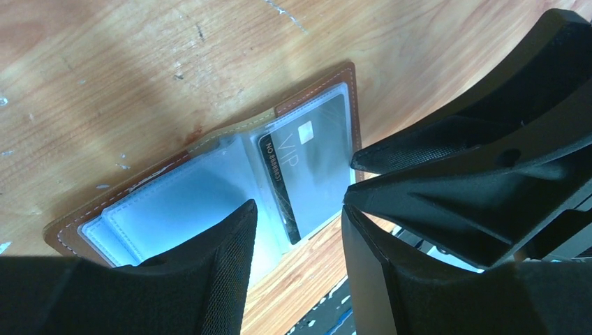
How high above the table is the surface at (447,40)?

Its height is 0 mm.

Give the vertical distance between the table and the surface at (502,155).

It's 88 mm up.

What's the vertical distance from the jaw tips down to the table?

The drop is 29 mm.

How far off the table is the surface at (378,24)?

It's 0 mm up.

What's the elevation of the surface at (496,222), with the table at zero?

Its height is 94 mm.

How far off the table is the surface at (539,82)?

It's 78 mm up.

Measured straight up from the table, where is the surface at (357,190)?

Its height is 37 mm.

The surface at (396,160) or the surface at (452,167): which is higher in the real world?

It's the surface at (452,167).

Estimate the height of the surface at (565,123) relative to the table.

Its height is 101 mm.

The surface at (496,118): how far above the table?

It's 68 mm up.

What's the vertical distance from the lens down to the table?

The camera is at 121 mm.

